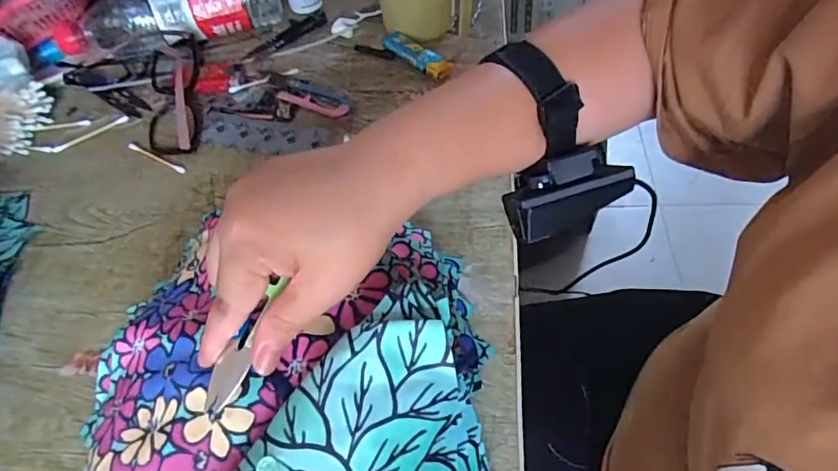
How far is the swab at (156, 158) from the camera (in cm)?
46.2
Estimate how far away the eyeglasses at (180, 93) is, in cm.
49.3
